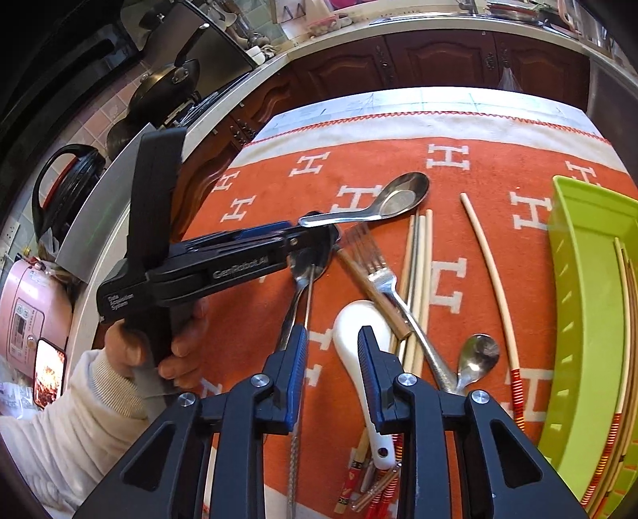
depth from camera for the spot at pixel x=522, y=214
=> 0.157 m.
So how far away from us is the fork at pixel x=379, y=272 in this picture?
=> Somewhere near 0.182 m.
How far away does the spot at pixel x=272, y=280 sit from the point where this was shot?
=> It's about 0.225 m away.
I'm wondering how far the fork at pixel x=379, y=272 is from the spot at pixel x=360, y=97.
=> Roughly 0.379 m.
